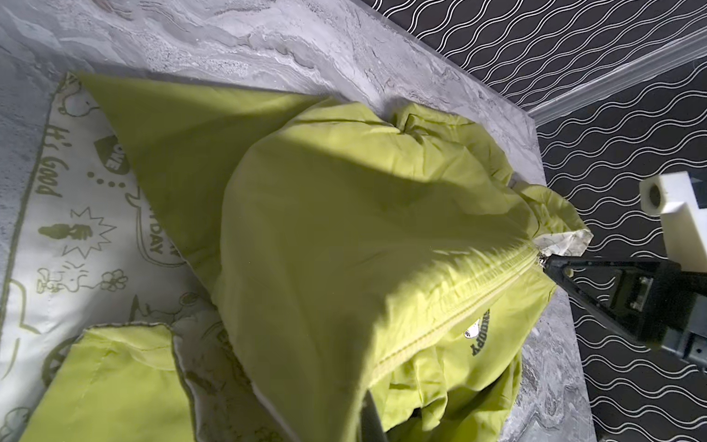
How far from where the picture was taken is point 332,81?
38.1cm

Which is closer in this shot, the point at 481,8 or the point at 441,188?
the point at 441,188

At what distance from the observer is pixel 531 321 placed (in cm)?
37.3

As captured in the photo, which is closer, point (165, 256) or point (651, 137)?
point (165, 256)

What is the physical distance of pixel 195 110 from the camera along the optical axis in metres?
0.25

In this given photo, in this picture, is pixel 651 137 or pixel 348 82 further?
pixel 651 137

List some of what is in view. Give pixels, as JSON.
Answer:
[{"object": "jacket", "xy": [347, 195]}]

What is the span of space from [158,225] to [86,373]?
0.322 ft

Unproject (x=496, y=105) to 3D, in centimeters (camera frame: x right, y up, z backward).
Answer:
(31.0, 23.4, -67.6)

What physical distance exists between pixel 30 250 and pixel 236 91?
0.602 feet

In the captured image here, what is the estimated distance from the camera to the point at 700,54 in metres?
0.62

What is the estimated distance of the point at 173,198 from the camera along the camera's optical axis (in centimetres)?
23.4

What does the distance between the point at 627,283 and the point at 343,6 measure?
1.431 feet

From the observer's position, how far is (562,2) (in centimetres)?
52.6

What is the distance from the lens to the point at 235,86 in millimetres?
298

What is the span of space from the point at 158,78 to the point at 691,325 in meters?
0.44

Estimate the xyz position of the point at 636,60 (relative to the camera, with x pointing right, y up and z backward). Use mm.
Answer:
(611, 323, -673)

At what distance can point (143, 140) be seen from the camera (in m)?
0.22
